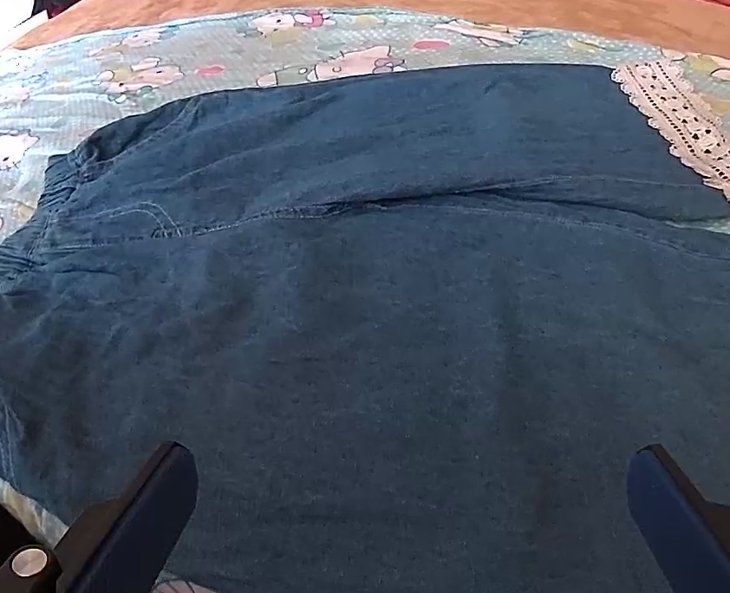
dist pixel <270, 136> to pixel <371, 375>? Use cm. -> I get 20.8 cm.
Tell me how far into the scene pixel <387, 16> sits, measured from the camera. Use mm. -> Roughly 522 mm from the viewpoint.
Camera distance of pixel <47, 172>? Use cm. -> Pixel <47, 172> sits about 35.5 cm away.
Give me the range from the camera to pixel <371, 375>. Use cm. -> Close to 21.6 cm.
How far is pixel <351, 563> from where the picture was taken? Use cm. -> It's roughly 17.1 cm from the lens.
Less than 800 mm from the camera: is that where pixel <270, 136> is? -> Yes.
